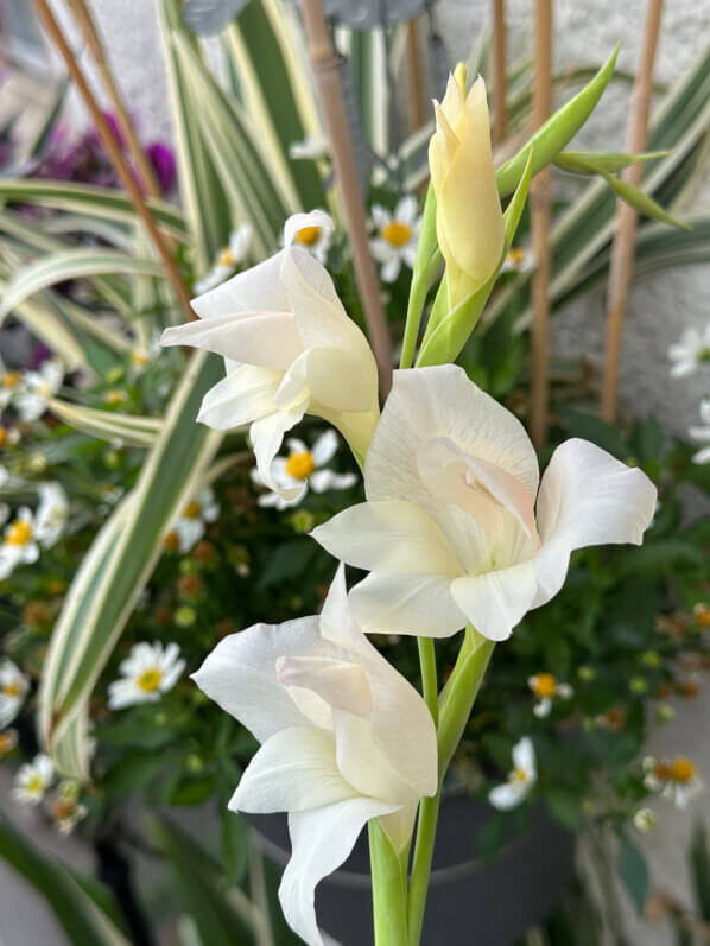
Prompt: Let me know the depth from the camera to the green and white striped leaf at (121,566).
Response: 27.8 inches, roughly.

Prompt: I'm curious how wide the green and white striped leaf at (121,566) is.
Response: Roughly 1.3 inches.

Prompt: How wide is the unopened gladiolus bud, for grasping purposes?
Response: Somewhere near 0.7 inches.

